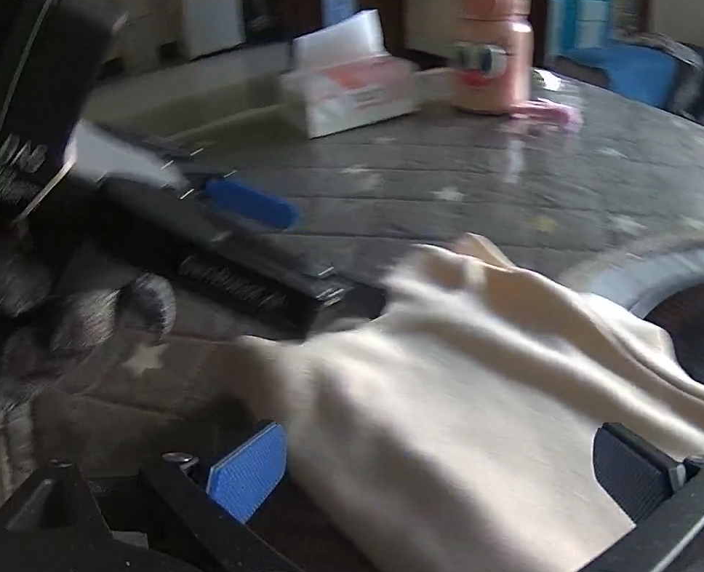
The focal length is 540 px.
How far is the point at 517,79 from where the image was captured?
51.7cm

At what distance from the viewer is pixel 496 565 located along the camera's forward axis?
150 millimetres

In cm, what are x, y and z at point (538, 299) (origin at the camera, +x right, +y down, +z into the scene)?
(8.6, 0.6, 24.0)

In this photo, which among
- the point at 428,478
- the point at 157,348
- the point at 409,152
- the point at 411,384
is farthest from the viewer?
the point at 409,152

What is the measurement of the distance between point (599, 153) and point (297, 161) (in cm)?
27.3

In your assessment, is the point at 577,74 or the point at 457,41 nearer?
the point at 457,41

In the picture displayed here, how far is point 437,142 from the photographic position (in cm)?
48.0

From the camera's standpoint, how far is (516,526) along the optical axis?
0.16 metres

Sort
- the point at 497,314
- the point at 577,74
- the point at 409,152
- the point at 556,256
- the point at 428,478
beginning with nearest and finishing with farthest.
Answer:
the point at 428,478 < the point at 497,314 < the point at 556,256 < the point at 409,152 < the point at 577,74

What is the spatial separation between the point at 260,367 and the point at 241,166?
0.29m

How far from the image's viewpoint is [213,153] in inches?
19.94

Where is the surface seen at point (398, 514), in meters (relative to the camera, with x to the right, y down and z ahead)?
(0.014, 0.078, 0.173)

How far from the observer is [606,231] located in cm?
33.8

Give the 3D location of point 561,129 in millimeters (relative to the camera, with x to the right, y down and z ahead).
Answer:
(204, -158, 493)

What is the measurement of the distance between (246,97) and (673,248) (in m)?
3.20

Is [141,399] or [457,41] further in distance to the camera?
[457,41]

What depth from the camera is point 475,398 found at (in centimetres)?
20.6

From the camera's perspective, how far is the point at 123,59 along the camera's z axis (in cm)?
421.7

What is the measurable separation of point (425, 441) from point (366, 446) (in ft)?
0.07

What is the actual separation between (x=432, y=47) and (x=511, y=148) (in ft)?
9.50

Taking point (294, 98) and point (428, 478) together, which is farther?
point (294, 98)

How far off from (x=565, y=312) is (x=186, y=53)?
468.7 cm

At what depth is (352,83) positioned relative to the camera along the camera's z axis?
1.630 feet
